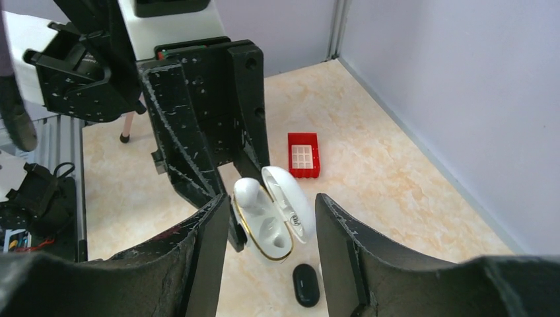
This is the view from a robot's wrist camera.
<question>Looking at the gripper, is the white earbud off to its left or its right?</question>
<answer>left</answer>
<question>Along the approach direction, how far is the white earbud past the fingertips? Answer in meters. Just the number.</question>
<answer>0.017</answer>
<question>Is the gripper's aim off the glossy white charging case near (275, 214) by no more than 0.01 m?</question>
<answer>no</answer>
